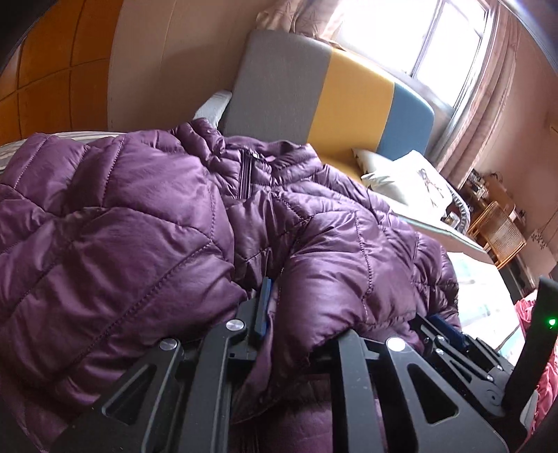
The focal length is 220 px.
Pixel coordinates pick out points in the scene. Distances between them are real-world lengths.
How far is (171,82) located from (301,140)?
2.990ft

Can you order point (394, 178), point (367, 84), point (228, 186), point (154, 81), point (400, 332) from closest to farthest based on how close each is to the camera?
1. point (400, 332)
2. point (228, 186)
3. point (394, 178)
4. point (367, 84)
5. point (154, 81)

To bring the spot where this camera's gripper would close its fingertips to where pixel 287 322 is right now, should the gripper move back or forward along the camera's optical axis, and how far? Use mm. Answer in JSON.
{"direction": "back", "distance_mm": 46}

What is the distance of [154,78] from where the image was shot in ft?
2.92

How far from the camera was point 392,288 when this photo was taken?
0.352ft

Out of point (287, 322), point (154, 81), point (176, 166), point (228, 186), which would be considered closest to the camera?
point (287, 322)

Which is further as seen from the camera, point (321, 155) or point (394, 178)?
point (321, 155)

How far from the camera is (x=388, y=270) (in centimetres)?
11.5

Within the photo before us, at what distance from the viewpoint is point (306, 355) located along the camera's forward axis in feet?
0.23

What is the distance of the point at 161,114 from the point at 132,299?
56.90 inches

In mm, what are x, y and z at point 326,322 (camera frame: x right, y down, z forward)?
(20, 35, 78)

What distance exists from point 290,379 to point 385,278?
0.08 metres

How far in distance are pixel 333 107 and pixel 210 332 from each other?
1.02m

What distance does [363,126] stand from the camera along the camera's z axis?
0.89m

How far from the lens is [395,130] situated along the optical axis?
912 millimetres

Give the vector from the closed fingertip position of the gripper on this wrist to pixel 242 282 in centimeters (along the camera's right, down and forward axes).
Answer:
(-2.2, -0.3, 0.2)

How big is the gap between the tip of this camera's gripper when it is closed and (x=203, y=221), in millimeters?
64

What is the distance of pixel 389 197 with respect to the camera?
2.045ft

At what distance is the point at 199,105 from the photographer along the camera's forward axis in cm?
105.6

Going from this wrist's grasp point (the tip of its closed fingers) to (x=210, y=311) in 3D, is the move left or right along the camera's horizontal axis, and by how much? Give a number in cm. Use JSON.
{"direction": "left", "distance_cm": 3.4}

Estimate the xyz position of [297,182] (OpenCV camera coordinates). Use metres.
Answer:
(0.020, -0.053, 0.217)

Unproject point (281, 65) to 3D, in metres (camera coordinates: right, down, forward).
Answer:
(0.014, -0.728, 0.706)

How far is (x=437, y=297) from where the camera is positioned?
0.540ft

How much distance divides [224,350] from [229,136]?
0.95 metres

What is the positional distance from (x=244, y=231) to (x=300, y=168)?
0.12 meters

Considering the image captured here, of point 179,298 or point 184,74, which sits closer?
point 179,298

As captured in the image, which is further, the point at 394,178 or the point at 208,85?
the point at 208,85
